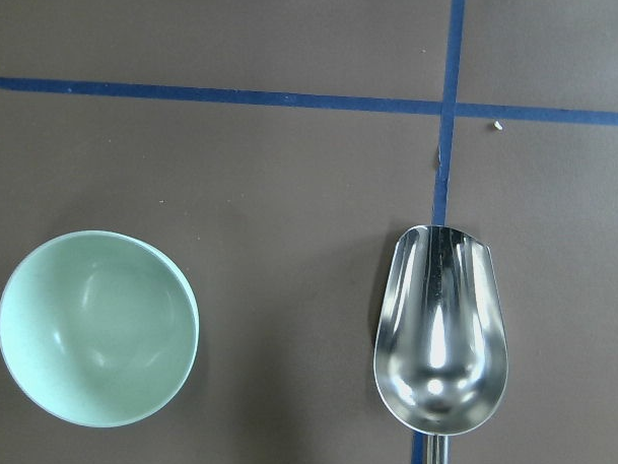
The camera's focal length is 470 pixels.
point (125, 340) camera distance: 370 mm.
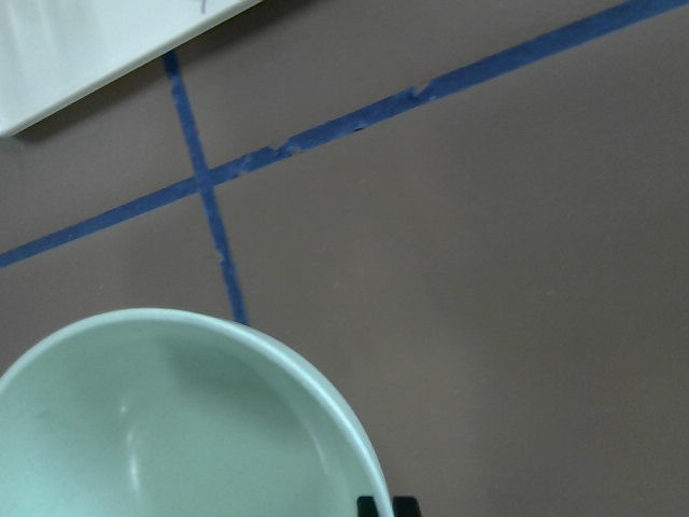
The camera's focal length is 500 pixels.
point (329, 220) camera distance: 258 mm.
